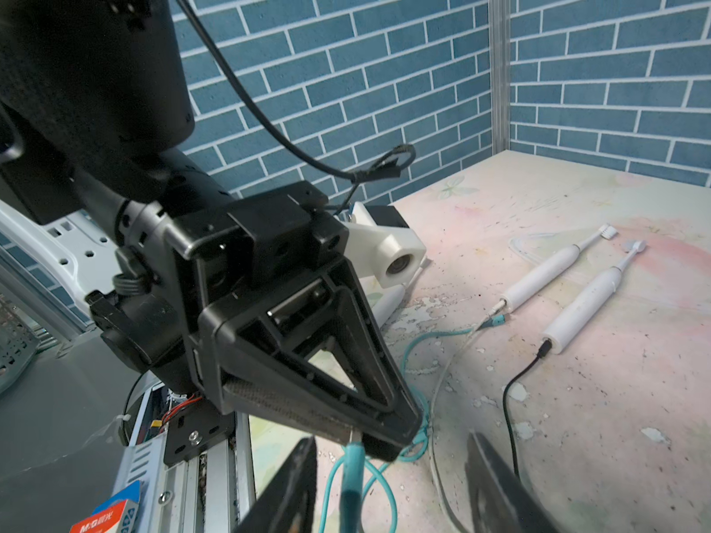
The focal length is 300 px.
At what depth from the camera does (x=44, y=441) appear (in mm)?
421

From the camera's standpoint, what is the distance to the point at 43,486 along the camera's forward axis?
1.194ft

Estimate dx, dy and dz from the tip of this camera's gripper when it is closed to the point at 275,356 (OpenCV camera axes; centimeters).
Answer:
(-4.1, -2.0, 2.8)

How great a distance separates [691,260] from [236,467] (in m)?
0.557

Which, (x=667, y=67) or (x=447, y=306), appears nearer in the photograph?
(x=447, y=306)

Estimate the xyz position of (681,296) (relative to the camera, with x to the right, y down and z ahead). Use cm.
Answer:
(35.1, 3.0, 28.8)

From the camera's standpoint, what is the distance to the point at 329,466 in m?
0.272

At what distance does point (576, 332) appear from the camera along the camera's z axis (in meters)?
0.288

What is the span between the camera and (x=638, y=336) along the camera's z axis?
0.886ft

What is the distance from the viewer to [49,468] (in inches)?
15.02

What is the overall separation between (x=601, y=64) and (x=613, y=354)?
0.522m

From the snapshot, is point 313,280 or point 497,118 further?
point 497,118

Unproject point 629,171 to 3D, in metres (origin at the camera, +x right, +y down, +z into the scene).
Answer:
(0.520, -0.169, 0.525)

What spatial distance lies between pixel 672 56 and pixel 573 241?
0.310 meters

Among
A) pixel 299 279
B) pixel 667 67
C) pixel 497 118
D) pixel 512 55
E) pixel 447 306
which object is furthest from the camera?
pixel 497 118

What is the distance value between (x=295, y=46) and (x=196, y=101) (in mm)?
194

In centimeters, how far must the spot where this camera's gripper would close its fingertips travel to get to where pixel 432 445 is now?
19.5

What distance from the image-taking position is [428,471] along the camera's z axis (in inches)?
9.45

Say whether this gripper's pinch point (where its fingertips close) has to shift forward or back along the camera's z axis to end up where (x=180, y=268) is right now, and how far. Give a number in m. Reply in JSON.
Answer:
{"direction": "forward", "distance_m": 0.026}

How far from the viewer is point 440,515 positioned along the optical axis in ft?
0.703

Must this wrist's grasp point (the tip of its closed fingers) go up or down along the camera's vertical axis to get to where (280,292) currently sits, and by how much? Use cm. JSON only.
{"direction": "up", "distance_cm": 4.3}

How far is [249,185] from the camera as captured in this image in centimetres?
62.9

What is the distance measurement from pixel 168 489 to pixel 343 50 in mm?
669

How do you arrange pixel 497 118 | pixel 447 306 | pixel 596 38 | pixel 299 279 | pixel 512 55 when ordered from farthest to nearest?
pixel 497 118 > pixel 512 55 > pixel 596 38 > pixel 447 306 > pixel 299 279

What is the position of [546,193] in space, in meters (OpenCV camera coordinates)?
(0.364, -0.128, 0.539)

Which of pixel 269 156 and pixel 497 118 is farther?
pixel 497 118

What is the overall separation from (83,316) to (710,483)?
87.9cm
